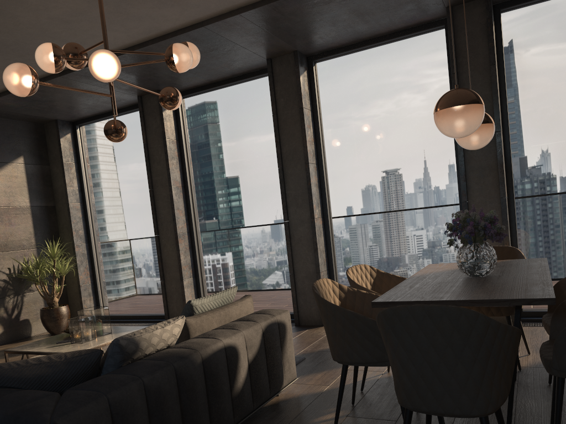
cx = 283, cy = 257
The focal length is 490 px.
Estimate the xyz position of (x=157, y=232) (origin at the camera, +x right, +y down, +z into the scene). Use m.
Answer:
(-1.64, -0.32, 6.38)

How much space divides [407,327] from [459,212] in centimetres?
117

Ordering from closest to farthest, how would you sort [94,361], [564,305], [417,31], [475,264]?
[94,361] → [564,305] → [475,264] → [417,31]

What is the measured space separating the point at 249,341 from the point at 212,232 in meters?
3.58

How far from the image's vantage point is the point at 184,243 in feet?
20.8

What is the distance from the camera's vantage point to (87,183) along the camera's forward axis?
7262 mm

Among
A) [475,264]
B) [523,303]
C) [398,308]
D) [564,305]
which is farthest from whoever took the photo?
[475,264]

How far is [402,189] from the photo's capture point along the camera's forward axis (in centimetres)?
517

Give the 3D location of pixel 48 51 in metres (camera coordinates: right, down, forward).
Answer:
(-1.50, -1.32, 3.13)

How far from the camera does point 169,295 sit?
21.1 feet

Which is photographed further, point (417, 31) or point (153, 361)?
point (417, 31)

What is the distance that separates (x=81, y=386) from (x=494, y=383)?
1664mm

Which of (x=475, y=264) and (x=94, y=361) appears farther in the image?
(x=475, y=264)

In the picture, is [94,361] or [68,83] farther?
[68,83]

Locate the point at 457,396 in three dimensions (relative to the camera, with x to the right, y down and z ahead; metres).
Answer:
(0.65, 0.52, 1.81)

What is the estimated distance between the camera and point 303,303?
5.55 meters

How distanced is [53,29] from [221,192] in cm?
259

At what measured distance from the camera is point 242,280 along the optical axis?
6205mm

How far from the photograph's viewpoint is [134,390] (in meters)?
2.10

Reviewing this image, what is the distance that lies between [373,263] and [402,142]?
132 centimetres

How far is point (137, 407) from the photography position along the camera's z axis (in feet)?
6.84

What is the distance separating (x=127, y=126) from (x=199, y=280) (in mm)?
2405

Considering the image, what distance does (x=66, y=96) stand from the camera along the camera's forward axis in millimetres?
5955
